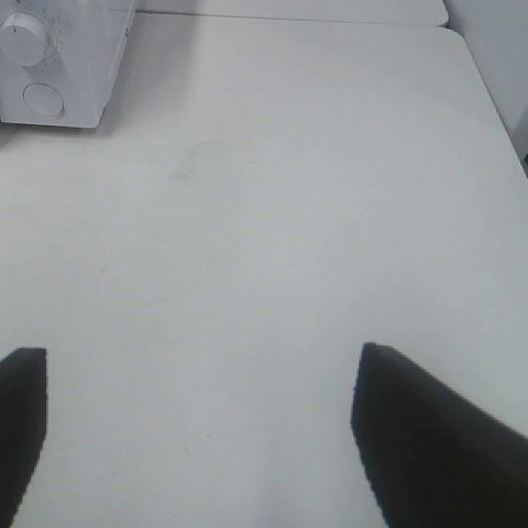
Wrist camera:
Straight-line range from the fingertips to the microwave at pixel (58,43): 397 mm.
